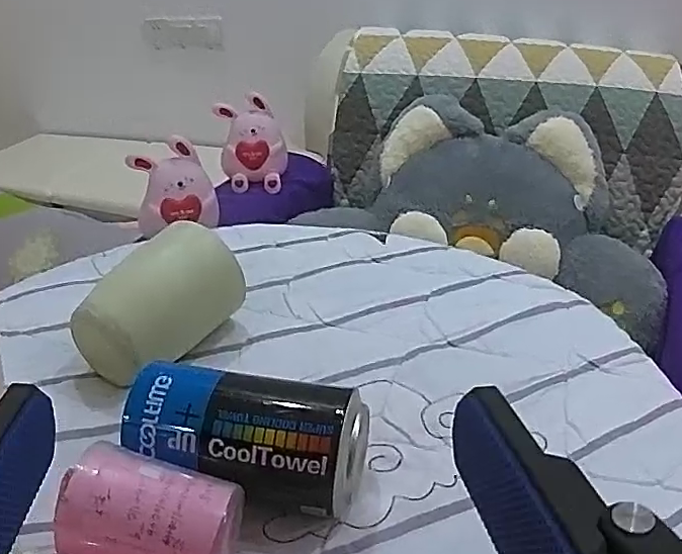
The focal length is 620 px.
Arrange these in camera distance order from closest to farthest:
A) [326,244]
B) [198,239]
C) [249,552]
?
[249,552]
[198,239]
[326,244]

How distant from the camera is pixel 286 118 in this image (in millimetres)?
1432

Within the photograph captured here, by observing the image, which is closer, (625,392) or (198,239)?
(625,392)

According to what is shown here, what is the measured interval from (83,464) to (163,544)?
0.05 metres

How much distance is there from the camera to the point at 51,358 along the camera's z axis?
397mm

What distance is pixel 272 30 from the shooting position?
1.34 m

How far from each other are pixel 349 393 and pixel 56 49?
173.6 cm

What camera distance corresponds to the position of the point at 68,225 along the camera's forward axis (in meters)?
1.20

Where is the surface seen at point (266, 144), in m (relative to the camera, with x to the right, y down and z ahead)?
(-0.122, -0.222, 1.022)

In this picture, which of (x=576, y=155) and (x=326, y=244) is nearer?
(x=326, y=244)

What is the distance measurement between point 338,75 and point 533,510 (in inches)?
44.88

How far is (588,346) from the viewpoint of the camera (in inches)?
15.91

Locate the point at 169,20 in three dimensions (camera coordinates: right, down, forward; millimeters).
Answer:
(-419, -643, 1429)

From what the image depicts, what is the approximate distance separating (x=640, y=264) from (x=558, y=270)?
124 millimetres

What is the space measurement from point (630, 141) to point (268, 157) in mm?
616

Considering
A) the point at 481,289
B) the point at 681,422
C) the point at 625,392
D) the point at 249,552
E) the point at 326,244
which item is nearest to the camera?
the point at 249,552

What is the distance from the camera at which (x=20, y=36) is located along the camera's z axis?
1.66m

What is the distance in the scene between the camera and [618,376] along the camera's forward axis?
0.37 meters

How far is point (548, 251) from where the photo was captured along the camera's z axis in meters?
0.88

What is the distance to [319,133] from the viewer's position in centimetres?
117.9

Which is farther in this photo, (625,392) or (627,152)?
(627,152)

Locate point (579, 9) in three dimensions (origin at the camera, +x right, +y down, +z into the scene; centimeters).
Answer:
(47.2, -49.6, 105.7)

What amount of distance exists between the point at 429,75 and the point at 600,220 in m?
0.40
